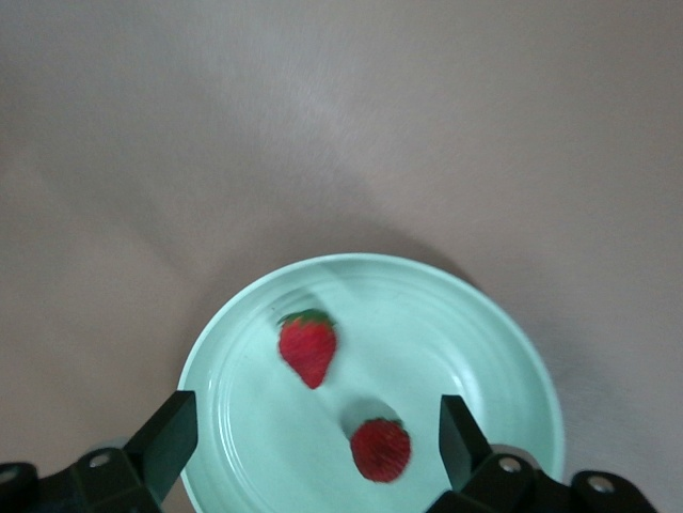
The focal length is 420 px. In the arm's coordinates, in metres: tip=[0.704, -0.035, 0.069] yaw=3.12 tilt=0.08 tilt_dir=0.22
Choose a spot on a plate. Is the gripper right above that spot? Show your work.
Plate: pixel (423, 337)
Where the gripper would land: (334, 364)
Gap right in the picture ≈ 0.048 m
Gap up in the picture ≈ 0.015 m
Picture right, in the arm's axes = (cos(yaw), sin(yaw)) = (cos(3.12), sin(3.12)) = (-1.000, 0.022)
Picture up, in the arm's axes = (-sin(yaw), cos(yaw)) = (-0.022, -1.000)
Move = gap right · picture right + gap up · picture up = 0.048 · (-1.000, 0.022) + 0.015 · (-0.022, -1.000) = (-0.048, -0.014) m
New position = tip + move = (0.704, -0.035) + (-0.048, -0.014) = (0.656, -0.049) m
Length of the move = √((-0.048)² + (-0.014)²) = 0.050 m
Lined up (within 0.02 m)? 0.050 ≥ 0.02, so no
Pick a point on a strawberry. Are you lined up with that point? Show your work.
Strawberry: pixel (306, 346)
Where the gripper would land: (334, 364)
Gap right in the picture ≈ -0.013 m
Gap up in the picture ≈ 0.012 m
Picture right, in the arm's axes = (cos(yaw), sin(yaw)) = (cos(3.12), sin(3.12)) = (-1.000, 0.022)
Picture up, in the arm's axes = (-sin(yaw), cos(yaw)) = (-0.022, -1.000)
Move = gap right · picture right + gap up · picture up = -0.013 · (-1.000, 0.022) + 0.012 · (-0.022, -1.000) = (0.013, -0.012) m
New position = tip + move = (0.704, -0.035) + (0.013, -0.012) = (0.717, -0.047) m
Length of the move = √(0.013² + (-0.012)²) = 0.018 m
Lined up (within 0.02 m)? 0.018 < 0.02, so yes
